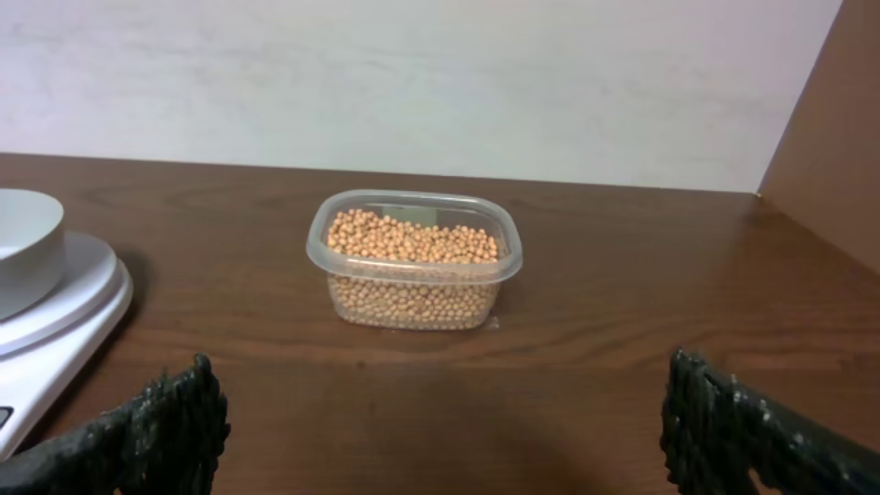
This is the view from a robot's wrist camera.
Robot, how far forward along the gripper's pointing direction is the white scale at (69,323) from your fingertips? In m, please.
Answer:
about 0.160 m
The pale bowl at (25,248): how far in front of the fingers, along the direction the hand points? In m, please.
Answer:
about 0.161 m
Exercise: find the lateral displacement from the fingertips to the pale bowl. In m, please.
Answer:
0.241 m left
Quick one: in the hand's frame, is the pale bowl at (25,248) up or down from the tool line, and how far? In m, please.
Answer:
0.038 m down
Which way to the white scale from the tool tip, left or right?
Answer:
left
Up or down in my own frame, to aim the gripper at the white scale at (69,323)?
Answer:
down
